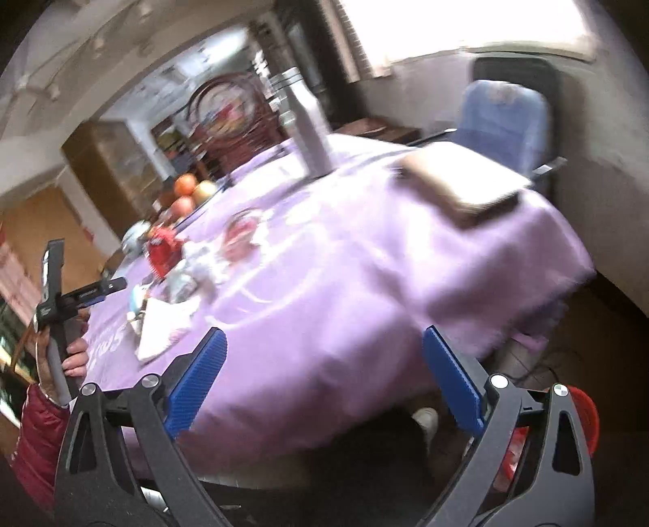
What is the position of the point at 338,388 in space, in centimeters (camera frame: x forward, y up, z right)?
(15.7, -8.9, 0.9)

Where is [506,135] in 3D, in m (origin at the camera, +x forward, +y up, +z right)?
(0.548, 0.381, 0.553)

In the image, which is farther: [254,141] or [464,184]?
[254,141]

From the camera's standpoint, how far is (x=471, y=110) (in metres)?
0.650

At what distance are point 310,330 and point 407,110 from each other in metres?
1.522

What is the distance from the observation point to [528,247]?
0.160m

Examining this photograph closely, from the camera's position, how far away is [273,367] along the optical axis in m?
0.169

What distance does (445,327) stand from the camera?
160 millimetres

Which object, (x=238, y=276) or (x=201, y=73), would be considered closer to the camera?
(x=238, y=276)

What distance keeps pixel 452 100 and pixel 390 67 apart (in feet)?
1.490

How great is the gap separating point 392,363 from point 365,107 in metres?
1.941

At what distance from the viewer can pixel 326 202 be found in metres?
0.346

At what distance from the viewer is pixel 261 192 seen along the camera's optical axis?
529 mm

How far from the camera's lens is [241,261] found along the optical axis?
32.8 centimetres

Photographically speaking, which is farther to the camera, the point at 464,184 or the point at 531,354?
the point at 531,354

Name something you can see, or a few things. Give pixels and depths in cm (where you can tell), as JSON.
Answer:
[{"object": "flat brown box", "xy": [463, 187], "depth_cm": 20.4}, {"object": "red basket", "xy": [588, 418]}, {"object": "blue chair", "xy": [503, 122], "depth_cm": 53.2}, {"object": "metal bottle", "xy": [304, 122], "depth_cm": 38.8}]

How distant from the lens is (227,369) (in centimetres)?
18.3

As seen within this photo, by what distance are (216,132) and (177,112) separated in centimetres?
432.4
